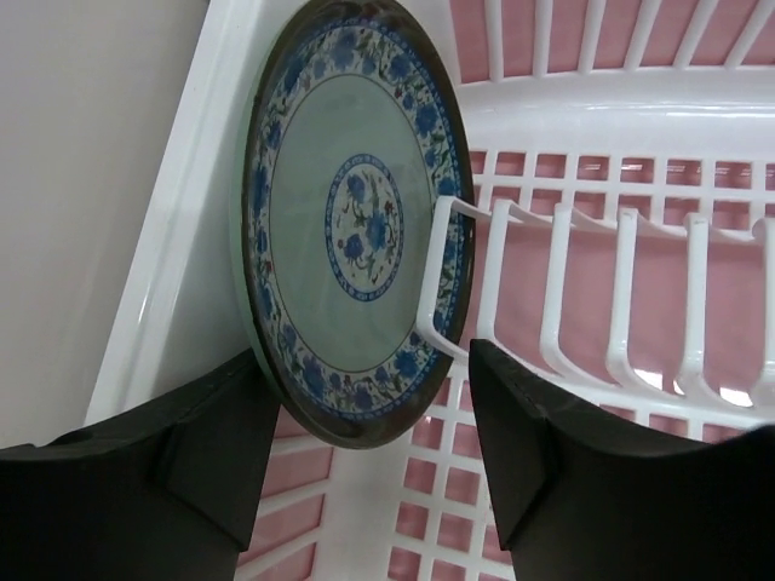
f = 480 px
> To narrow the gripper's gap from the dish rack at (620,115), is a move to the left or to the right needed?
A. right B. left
A
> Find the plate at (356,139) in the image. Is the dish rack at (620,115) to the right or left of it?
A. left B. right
B
